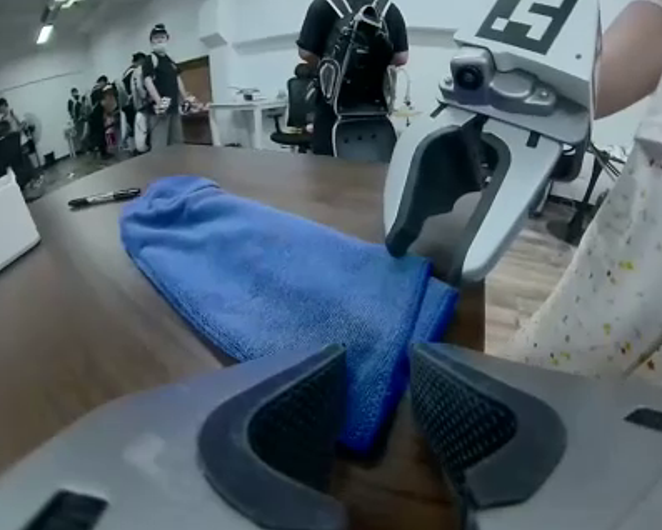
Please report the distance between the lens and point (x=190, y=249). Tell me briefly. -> Approximately 0.19 m.
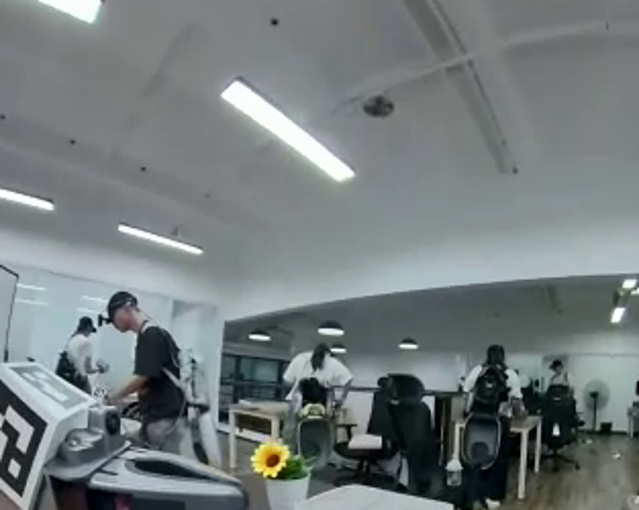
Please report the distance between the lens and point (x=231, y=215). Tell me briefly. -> Approximately 5.14 m.
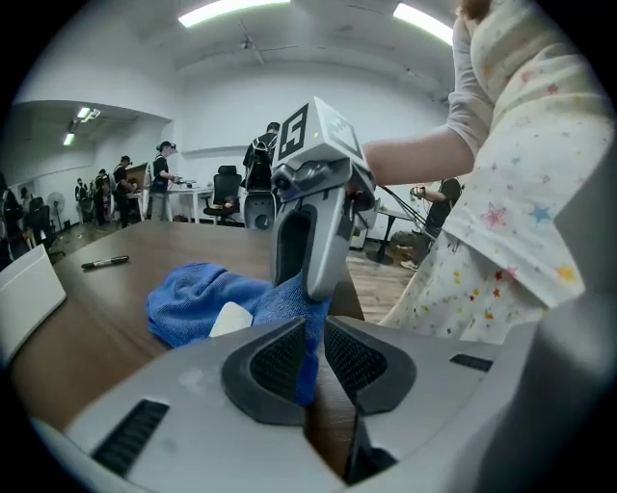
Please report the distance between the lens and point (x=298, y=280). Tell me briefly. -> Approximately 0.13 m.
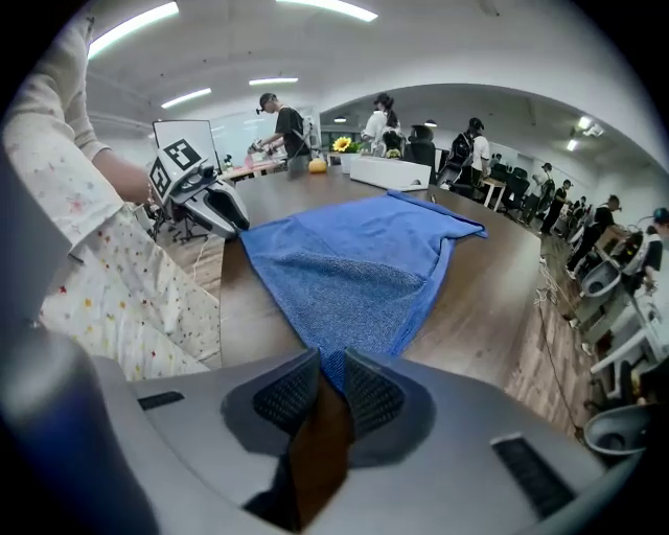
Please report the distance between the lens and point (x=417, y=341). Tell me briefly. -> Approximately 0.11 m.
